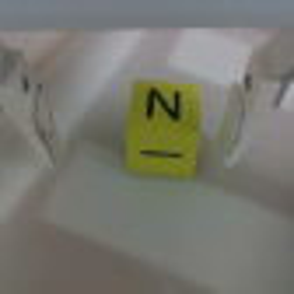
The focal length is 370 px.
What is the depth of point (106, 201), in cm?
17.5
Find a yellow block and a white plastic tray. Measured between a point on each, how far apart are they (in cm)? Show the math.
Yellow block: at (166, 127), depth ≈ 16.2 cm
White plastic tray: at (71, 218), depth ≈ 16.9 cm
Difference in the image plane ≈ 6.0 cm
Depth difference = 16.9 - 16.2 = 0.7 cm
Distance = sqrt(difference in the image plane^2 + depth difference^2) = sqrt(6.0^2 + 0.7^2) = 6.0 cm
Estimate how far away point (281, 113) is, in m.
0.214
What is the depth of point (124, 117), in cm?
20.5
